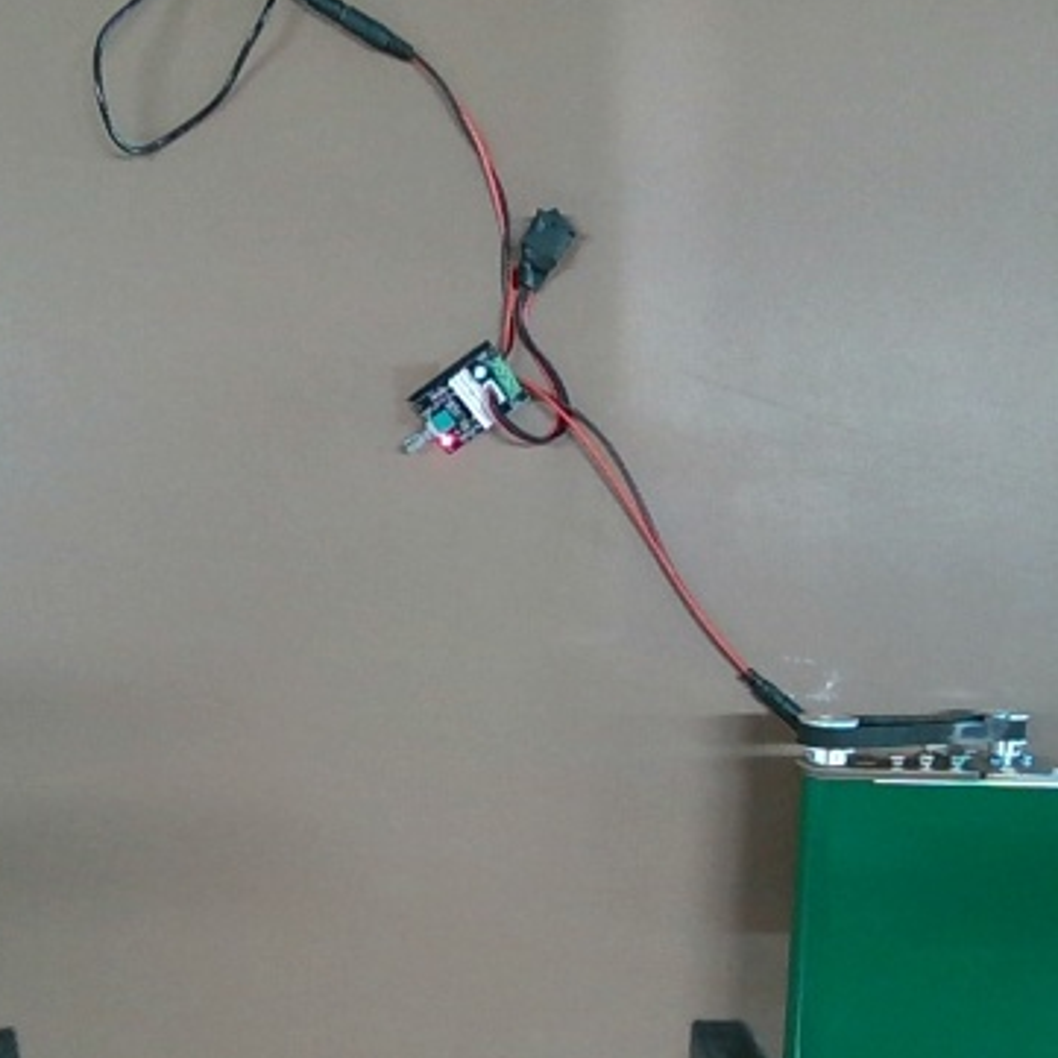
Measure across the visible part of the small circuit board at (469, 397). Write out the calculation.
Actual size ≈ 6.5 cm
Endpoints: (401, 448), (508, 370)
Size in the image = sqrt((508 - 401)^2 + (448 - 370)^2) = 132 px
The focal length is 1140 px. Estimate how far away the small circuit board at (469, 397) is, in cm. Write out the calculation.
Distance = focal length * actual size / size in the image = 1140 * 6.5 / 132 = 56.1 cm
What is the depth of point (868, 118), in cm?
56.2
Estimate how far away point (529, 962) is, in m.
0.602
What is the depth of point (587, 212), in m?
0.565
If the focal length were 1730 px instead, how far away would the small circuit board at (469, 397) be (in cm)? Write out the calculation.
Distance = focal length * actual size / size in the image = 1730 * 6.5 / 132 = 85.2 cm
